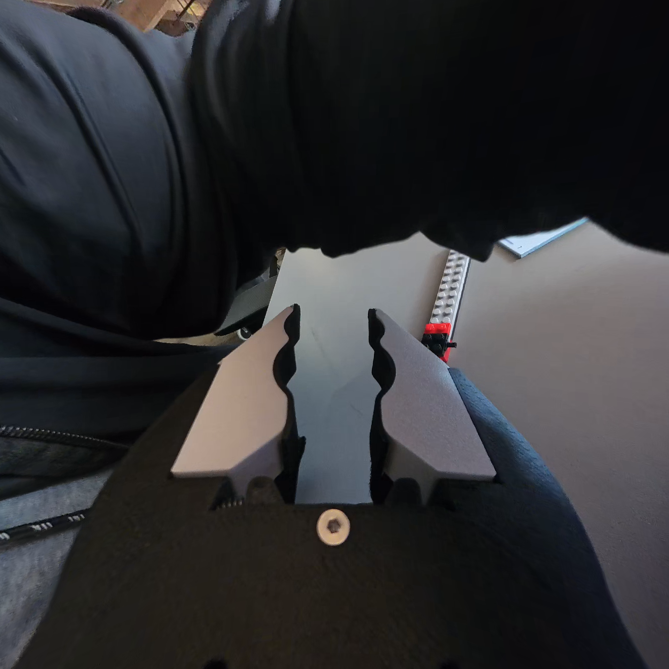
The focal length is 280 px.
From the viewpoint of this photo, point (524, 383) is 146mm away.
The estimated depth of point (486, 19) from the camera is 60mm.
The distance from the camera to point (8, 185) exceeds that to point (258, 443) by 41mm.
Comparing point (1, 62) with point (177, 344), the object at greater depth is point (177, 344).
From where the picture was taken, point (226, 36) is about 122mm away.
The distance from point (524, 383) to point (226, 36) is 214mm.
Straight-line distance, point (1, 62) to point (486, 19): 165mm.
